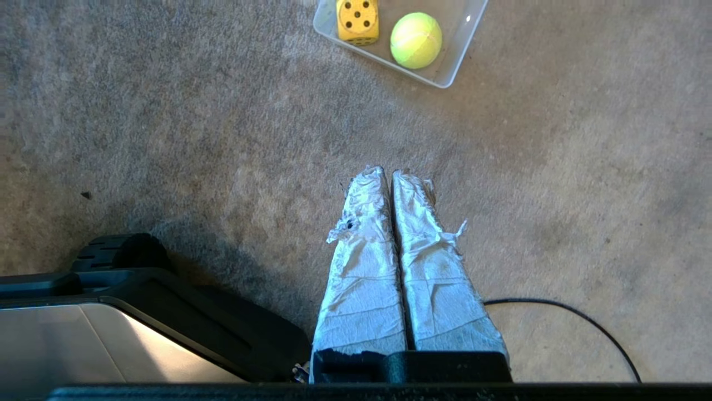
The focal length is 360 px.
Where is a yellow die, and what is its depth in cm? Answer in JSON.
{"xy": [354, 27], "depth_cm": 44.5}
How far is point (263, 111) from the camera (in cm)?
51.9
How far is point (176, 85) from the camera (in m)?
0.513
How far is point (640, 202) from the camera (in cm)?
54.3
